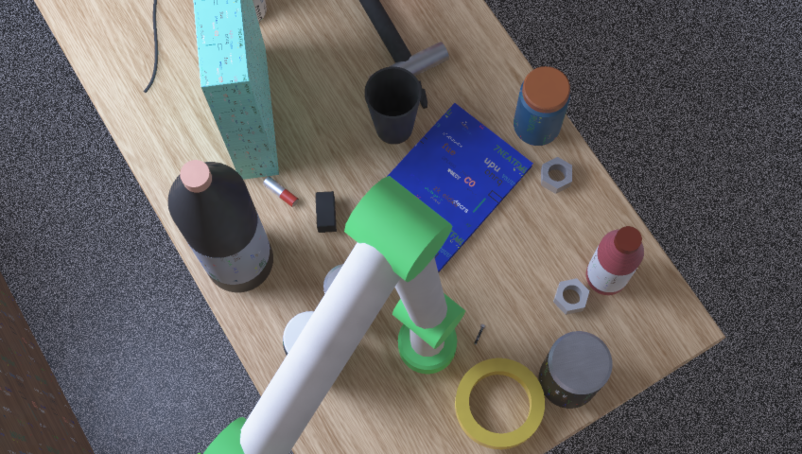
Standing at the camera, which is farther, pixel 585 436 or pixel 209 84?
pixel 585 436

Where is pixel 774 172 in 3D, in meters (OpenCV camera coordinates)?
(0.713, -0.104, 2.144)

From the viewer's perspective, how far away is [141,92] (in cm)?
152.0

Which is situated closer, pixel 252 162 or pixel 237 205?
pixel 237 205

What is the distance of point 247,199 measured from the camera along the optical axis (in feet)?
4.01

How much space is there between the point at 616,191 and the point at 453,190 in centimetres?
21.4

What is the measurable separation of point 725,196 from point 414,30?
86.3 cm

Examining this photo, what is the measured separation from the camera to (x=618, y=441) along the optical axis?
78.28 inches

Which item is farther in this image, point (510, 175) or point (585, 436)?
point (585, 436)

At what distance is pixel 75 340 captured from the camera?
205.6cm

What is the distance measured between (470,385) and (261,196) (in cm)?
37.0

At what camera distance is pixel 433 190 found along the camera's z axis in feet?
4.79

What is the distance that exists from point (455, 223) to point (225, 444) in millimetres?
635

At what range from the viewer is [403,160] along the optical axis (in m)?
1.47

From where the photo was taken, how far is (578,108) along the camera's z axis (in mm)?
2190

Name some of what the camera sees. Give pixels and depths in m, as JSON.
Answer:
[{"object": "nut", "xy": [560, 166], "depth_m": 1.466}, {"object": "hammer", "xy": [398, 44], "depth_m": 1.510}]

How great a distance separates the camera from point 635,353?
140.1 centimetres

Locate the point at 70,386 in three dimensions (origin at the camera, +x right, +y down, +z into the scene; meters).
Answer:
(-0.598, 0.288, 2.029)
